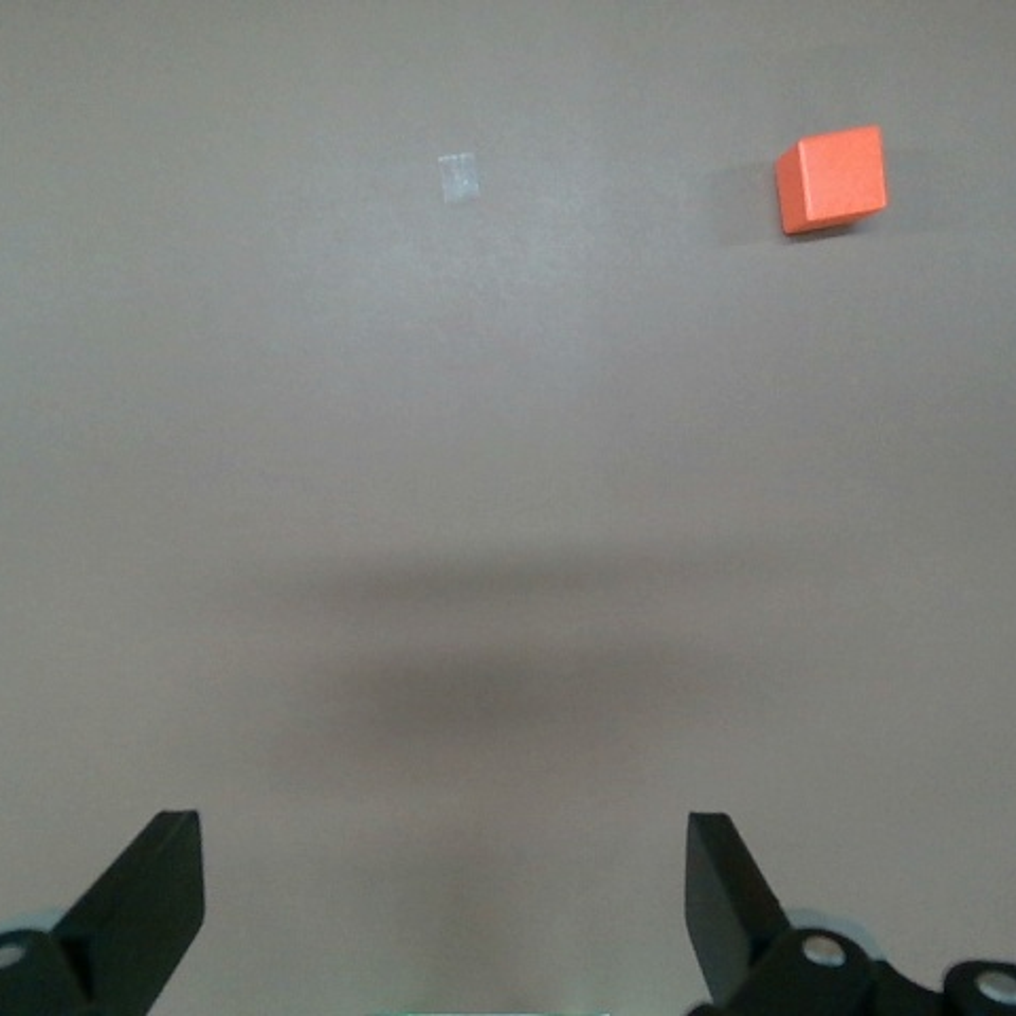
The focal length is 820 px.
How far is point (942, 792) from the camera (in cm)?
60.8
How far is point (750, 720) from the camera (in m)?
0.602
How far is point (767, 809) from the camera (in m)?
0.613
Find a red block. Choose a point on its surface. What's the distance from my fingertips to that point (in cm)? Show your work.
Where the fingertips would meet: at (448, 827), depth ≈ 16.4 cm
Red block: at (828, 178), depth ≈ 49.2 cm
Ahead = object depth - fingertip depth = 49.2 - 16.4 = 32.8 cm
Right of the fingertips ≈ 20.9 cm
Down from the fingertips ≈ -26.7 cm
Straight-line distance = √(ahead² + right² + down²) = √(32.8² + 20.9² + (-26.7)²) = 47.2 cm
